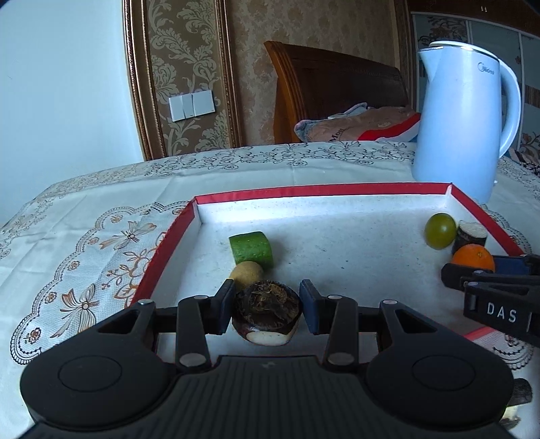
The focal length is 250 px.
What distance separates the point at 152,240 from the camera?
10.36 inches

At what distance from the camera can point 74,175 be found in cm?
68.0

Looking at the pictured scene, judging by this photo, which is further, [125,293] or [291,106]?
[291,106]

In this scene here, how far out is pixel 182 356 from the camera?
0.06 m

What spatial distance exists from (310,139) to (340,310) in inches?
39.26

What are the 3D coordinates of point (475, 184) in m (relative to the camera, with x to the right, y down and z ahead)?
(0.299, -0.058, 0.268)

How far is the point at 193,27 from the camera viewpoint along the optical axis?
67.9 cm

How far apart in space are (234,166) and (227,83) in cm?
63.4

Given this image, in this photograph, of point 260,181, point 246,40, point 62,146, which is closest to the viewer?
point 260,181

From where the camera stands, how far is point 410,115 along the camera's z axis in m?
1.44

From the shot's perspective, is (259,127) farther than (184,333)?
Yes

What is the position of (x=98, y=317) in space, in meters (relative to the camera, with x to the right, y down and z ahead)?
(-0.143, 0.079, 0.170)

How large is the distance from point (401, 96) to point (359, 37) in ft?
2.57

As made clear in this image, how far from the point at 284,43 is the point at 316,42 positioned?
28.7 cm

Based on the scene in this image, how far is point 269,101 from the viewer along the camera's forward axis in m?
1.10

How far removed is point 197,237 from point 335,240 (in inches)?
5.49

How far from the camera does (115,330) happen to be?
0.07m

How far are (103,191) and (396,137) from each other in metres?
1.20

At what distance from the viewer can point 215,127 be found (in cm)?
91.6

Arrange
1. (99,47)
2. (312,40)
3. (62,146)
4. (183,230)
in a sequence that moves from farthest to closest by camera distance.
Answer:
1. (312,40)
2. (62,146)
3. (99,47)
4. (183,230)

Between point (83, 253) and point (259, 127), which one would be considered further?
point (259, 127)

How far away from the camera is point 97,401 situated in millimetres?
37

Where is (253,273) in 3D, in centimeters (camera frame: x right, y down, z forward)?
(-0.9, 3.3, 17.2)
